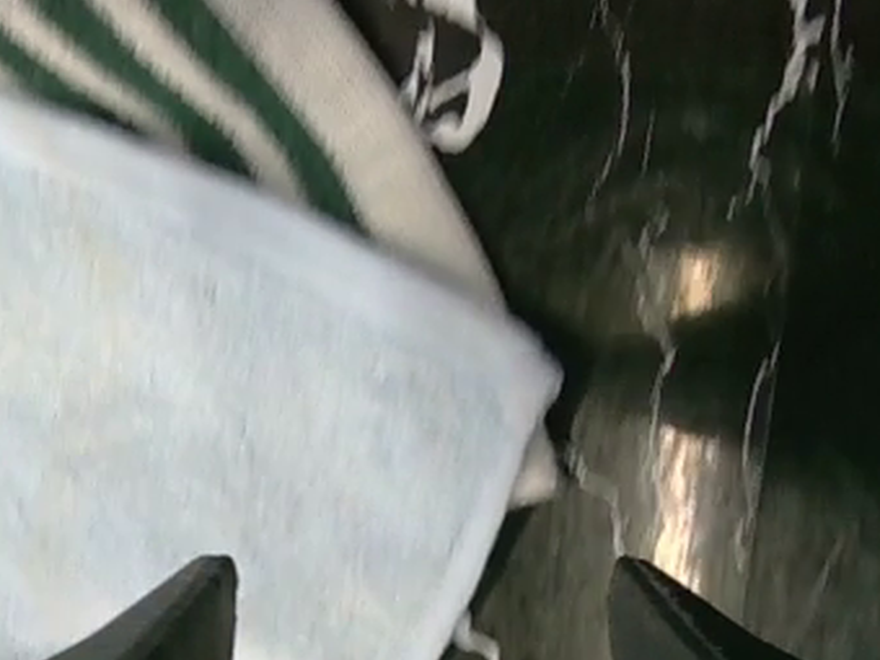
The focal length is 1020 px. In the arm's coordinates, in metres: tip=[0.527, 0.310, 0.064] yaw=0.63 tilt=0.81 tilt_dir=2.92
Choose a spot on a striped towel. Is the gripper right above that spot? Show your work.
Striped towel: at (205, 47)
Where the gripper would land: (577, 483)
Gap right in the picture ≈ -0.067 m
Gap up in the picture ≈ 0.079 m
Picture right, in the arm's axes = (cos(yaw), sin(yaw)) = (cos(0.63), sin(0.63)) = (0.808, 0.589)
Picture up, in the arm's axes = (-sin(yaw), cos(yaw)) = (-0.589, 0.808)
Move = gap right × picture right + gap up × picture up = -0.067 × (0.808, 0.589) + 0.079 × (-0.589, 0.808) = (-0.101, 0.024) m
New position = tip + move = (0.527, 0.310) + (-0.101, 0.024) = (0.426, 0.334) m
Distance to move = √((-0.101)² + 0.024²) = 0.104 m
Lined up (within 0.02 m)? 0.104 ≥ 0.02, so no
